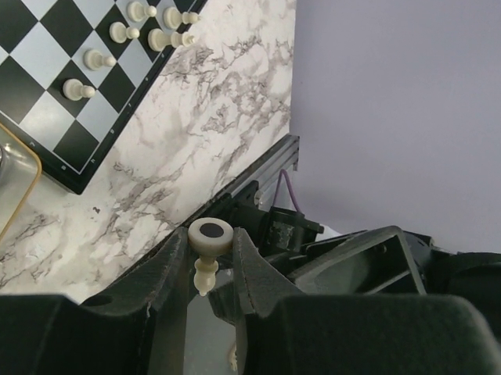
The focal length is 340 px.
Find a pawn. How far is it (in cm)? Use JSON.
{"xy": [76, 90], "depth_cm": 25.2}
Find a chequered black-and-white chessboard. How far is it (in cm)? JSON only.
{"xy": [1, 47], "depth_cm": 20.8}
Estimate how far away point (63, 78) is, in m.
0.248
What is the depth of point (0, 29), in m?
0.205
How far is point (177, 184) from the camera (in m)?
0.435
